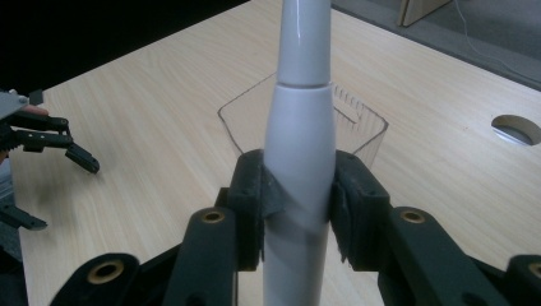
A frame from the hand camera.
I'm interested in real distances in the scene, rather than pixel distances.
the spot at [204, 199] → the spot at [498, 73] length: 59.6 inches
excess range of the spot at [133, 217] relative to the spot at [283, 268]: 8.3 inches
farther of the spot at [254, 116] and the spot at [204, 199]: the spot at [204, 199]
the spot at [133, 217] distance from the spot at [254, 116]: 7.0 inches
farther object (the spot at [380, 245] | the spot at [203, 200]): the spot at [203, 200]
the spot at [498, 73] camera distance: 49.2 inches
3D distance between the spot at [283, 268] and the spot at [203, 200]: 8.9 inches
